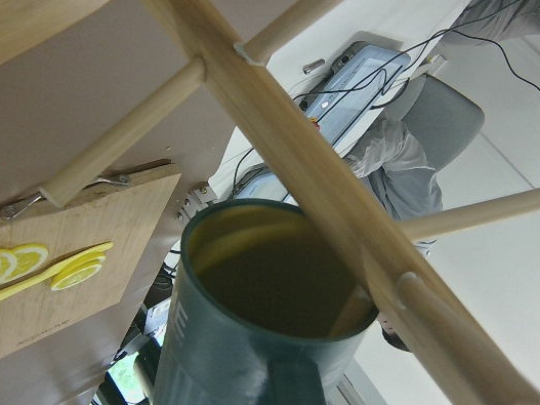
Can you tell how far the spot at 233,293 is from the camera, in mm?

Estimated at 215 millimeters.

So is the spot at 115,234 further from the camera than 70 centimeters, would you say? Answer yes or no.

no

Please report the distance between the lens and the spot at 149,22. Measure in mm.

Close to 335 millimeters.

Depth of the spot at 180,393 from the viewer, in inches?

Around 6.8 inches.

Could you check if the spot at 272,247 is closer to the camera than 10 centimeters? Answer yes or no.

no

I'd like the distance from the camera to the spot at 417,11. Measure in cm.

Somewhere near 85.8 centimeters.

